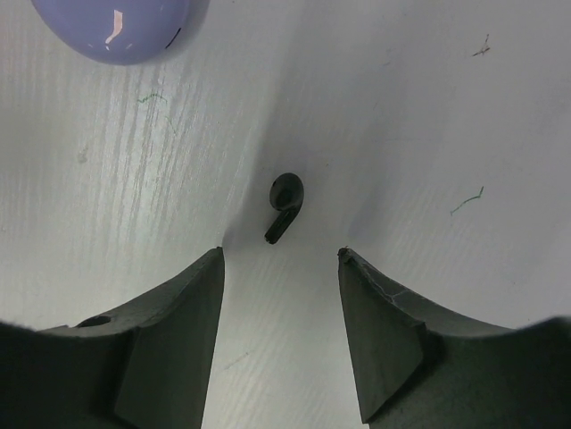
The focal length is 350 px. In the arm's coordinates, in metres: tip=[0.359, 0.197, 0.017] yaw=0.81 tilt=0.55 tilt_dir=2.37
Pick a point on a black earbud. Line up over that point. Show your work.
Black earbud: pixel (285, 204)
Where the gripper would land: (281, 247)
Gap right in the picture ≈ 0.002 m
Gap up in the picture ≈ 0.024 m
Picture right, in the arm's axes = (cos(yaw), sin(yaw)) = (cos(0.81), sin(0.81)) = (0.689, 0.724)
Picture up, in the arm's axes = (-sin(yaw), cos(yaw)) = (-0.724, 0.689)
Move = gap right × picture right + gap up × picture up = 0.002 × (0.689, 0.724) + 0.024 × (-0.724, 0.689) = (-0.016, 0.018) m
Target = tip + move = (0.359, 0.197) + (-0.016, 0.018) = (0.343, 0.215) m
Length of the move = √((-0.016)² + 0.018²) = 0.024 m
Already lined up (within 0.02 m)? 0.024 ≥ 0.02, so no
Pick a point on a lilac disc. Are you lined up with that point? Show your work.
Lilac disc: pixel (117, 27)
Where the gripper would land: (281, 247)
Gap right in the picture ≈ -0.050 m
Gap up in the picture ≈ 0.085 m
Picture right, in the arm's axes = (cos(yaw), sin(yaw)) = (cos(0.81), sin(0.81)) = (0.689, 0.724)
Picture up, in the arm's axes = (-sin(yaw), cos(yaw)) = (-0.724, 0.689)
Move = gap right × picture right + gap up × picture up = -0.050 × (0.689, 0.724) + 0.085 × (-0.724, 0.689) = (-0.096, 0.022) m
Target = tip + move = (0.359, 0.197) + (-0.096, 0.022) = (0.263, 0.219) m
Length of the move = √((-0.096)² + 0.022²) = 0.098 m
Lined up (within 0.02 m)? 0.098 ≥ 0.02, so no
